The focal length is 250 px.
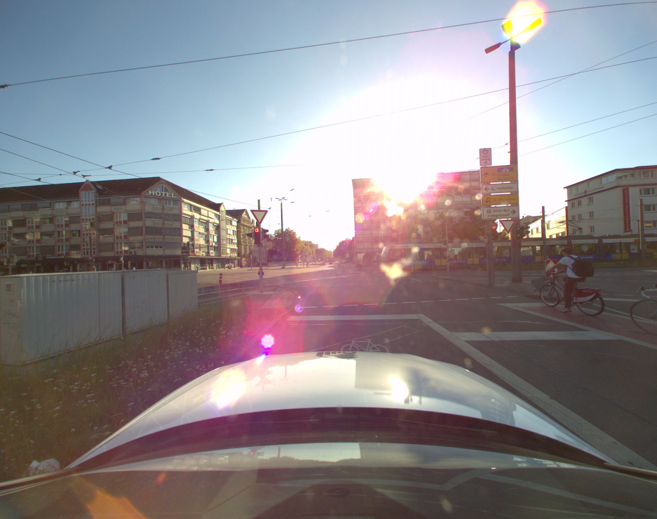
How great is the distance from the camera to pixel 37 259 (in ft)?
168

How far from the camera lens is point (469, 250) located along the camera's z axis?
3075cm

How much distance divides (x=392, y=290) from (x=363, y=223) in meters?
44.3

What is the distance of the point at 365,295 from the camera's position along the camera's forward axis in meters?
10.2

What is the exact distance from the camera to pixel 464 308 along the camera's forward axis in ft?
24.1

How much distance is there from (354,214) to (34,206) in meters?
68.4

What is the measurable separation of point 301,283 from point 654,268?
94.8 feet

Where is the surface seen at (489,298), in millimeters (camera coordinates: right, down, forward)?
(5721, 1451, 8981)

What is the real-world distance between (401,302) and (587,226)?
6348cm

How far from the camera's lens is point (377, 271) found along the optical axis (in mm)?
29144

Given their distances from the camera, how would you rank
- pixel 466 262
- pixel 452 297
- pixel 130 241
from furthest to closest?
pixel 130 241 → pixel 466 262 → pixel 452 297

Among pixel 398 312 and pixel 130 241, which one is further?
pixel 130 241

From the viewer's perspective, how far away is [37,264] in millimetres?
51442

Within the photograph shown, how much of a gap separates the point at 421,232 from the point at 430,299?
158ft

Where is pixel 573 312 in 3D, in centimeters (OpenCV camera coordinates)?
(644, 144, 657)

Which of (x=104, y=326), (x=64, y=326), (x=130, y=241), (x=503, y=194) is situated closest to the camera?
(x=64, y=326)

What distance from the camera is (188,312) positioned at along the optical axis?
5402mm

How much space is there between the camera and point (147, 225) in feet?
164

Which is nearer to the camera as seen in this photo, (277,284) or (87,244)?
(277,284)

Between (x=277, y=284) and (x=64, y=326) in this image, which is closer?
(x=64, y=326)

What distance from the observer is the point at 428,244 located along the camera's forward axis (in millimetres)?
26856

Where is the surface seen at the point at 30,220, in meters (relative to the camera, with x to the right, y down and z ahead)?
(-64.15, -7.78, 52.06)

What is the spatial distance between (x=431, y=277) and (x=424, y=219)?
3903 cm
